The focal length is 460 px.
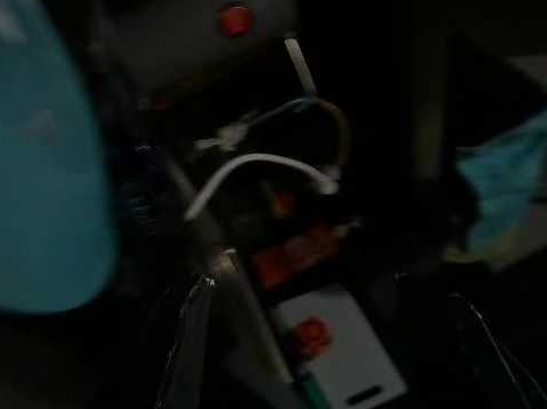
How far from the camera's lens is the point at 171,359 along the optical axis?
75 mm

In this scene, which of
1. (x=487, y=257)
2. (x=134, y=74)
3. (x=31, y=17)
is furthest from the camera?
(x=487, y=257)

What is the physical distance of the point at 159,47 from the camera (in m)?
0.60

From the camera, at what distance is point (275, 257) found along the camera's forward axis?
42.20 inches

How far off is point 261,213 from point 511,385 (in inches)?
36.27

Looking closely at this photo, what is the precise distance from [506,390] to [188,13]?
603 millimetres

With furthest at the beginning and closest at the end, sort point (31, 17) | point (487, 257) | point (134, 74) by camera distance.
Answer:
1. point (487, 257)
2. point (134, 74)
3. point (31, 17)

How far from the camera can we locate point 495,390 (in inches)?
2.77

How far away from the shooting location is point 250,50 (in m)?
0.67

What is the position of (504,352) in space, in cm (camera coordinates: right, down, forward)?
(3.8, 2.5, 7.7)

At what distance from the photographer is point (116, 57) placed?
58.6 centimetres

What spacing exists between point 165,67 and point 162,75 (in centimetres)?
1.3

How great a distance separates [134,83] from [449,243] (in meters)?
0.69

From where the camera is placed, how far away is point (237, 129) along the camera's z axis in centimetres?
81.6

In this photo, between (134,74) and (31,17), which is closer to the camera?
(31,17)

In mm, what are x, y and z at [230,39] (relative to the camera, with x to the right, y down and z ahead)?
(-58, -223, 618)

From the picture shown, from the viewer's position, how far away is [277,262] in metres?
1.07

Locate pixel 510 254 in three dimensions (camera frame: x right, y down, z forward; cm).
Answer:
(54.9, 11.6, 107.5)

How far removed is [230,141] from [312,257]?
0.43 meters

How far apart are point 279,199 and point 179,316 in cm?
96.2

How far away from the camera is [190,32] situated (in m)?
0.60
